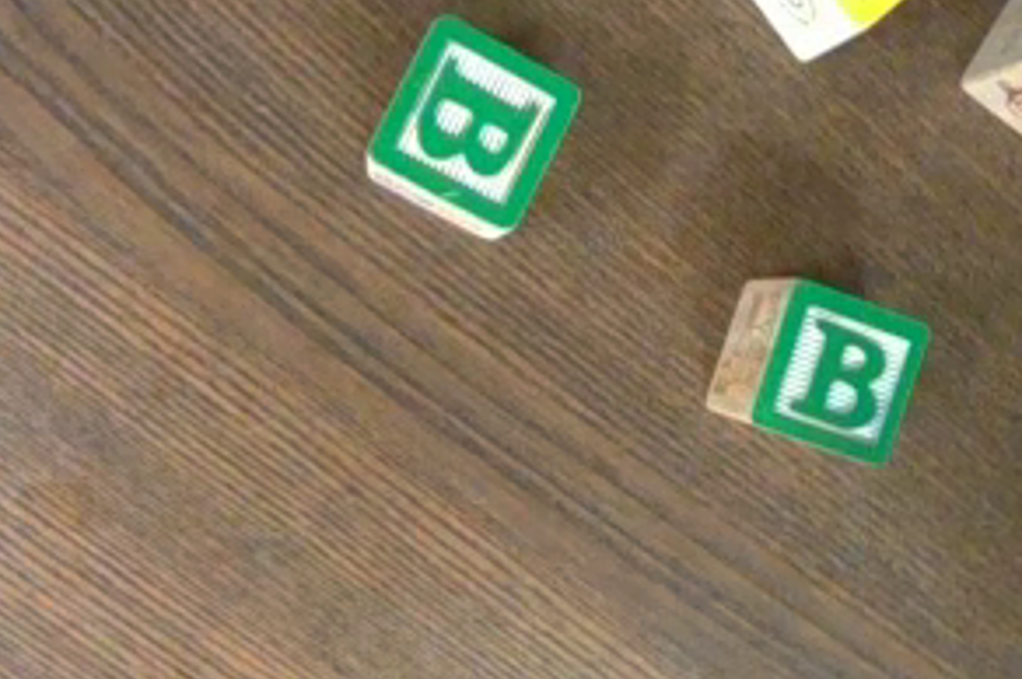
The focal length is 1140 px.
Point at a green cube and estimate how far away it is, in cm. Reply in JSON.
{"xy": [481, 113], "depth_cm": 20.6}
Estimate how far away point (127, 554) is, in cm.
23.0
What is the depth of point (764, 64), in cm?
24.6
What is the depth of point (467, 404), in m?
0.240
